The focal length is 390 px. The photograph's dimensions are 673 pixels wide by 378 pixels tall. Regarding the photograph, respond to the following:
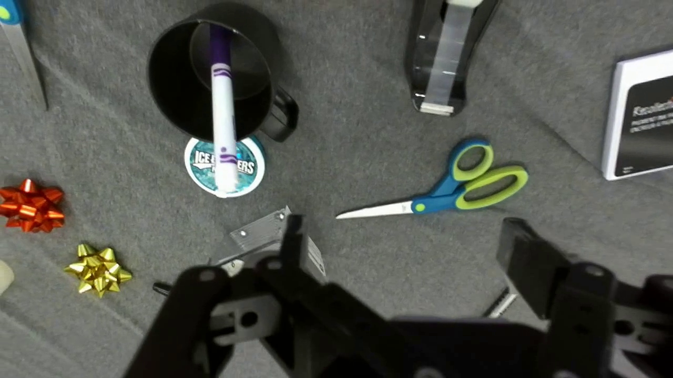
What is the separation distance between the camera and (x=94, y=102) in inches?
14.13

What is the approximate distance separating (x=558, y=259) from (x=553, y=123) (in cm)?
30.5

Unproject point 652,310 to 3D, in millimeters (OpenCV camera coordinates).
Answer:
(89, 34, 109)

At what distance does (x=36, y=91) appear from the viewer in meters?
0.354

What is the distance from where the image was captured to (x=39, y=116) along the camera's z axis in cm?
37.1

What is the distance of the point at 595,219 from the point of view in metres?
0.448

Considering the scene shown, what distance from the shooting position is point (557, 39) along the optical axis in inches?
13.33

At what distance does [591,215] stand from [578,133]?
4.57 inches

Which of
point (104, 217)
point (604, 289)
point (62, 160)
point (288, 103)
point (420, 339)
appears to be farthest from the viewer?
point (104, 217)

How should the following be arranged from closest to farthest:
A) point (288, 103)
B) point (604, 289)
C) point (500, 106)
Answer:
point (604, 289), point (288, 103), point (500, 106)

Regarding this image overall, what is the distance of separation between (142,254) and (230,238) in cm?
11.4

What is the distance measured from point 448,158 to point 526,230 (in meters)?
0.263

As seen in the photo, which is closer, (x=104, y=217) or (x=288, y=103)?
(x=288, y=103)

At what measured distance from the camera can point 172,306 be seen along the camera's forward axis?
0.312 ft

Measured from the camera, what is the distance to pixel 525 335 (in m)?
0.091

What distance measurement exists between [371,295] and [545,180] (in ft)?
0.832

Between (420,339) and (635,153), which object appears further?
(635,153)

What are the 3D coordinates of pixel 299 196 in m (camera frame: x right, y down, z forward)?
(-0.041, 0.006, 0.425)

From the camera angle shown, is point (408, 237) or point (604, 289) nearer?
point (604, 289)

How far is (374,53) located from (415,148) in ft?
0.343

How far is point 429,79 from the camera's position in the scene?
0.971ft

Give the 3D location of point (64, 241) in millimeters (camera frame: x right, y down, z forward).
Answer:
(-321, 60, 456)

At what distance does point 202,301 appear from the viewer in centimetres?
9.7
